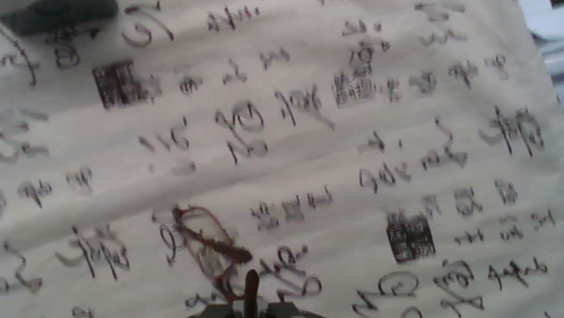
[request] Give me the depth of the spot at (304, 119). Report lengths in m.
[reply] Approximately 0.360 metres
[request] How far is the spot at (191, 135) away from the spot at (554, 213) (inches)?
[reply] Approximately 10.5 inches
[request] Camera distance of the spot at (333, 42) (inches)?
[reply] Approximately 14.4 inches
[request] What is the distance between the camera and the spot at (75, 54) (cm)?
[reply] Approximately 34.0 centimetres
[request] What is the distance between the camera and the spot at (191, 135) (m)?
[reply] Approximately 0.348 metres
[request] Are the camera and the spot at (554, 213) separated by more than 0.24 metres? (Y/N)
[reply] Y
